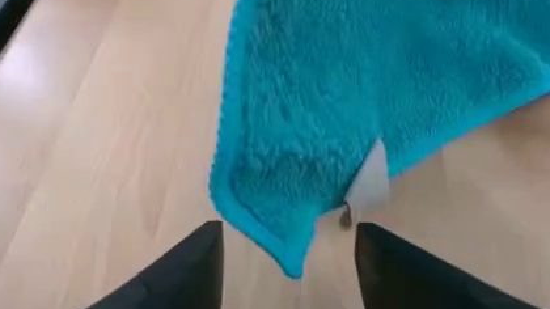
1. Which is farther away in this picture, the spot at (181, 275) or the spot at (131, 190)?
The spot at (131, 190)
2. how far is the spot at (438, 203) from the spot at (181, 275) in real life
No need to be exact.
10 centimetres
3. distance from the spot at (160, 190) to the spot at (131, 190)? No need to be exact.
1 centimetre
4. closer one? the spot at (513, 282) / the spot at (160, 190)
The spot at (513, 282)
5. How far does the spot at (373, 254) lie from the point of view of this shot? No need to be exact.
10 centimetres
6. What's the as-the-crow-flies distance from the spot at (513, 282) to the spot at (98, 128)? No need to be exact.
15 centimetres
7. Going by depth from the camera, is the spot at (98, 128) the nearer one relative to the spot at (438, 203)? Return a boolean.
False
